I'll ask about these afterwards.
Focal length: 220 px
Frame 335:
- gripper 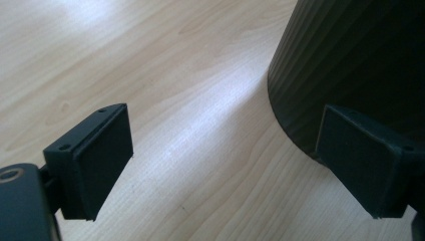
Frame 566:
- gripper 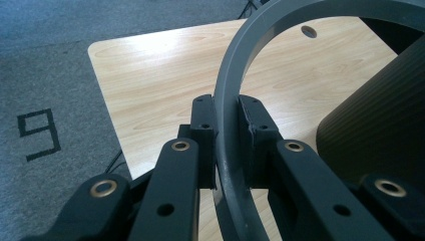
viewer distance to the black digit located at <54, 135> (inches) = 35.7
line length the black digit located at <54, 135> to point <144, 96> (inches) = 29.9
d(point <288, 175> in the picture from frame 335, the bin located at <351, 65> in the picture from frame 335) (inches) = 5.1
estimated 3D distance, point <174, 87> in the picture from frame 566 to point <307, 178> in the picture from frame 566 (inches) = 14.5
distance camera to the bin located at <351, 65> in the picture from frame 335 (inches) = 5.0
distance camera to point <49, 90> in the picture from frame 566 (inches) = 39.1
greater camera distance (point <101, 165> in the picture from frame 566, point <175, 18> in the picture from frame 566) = point <175, 18> in the picture from frame 566
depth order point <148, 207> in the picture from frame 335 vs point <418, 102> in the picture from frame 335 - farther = point <148, 207> in the picture from frame 335
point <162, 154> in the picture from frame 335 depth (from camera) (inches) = 8.6
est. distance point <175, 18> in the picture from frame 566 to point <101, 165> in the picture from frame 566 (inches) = 40.6
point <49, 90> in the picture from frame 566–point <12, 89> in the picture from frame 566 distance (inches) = 5.5
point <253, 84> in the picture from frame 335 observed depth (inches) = 10.1
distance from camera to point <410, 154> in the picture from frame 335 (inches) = 2.4
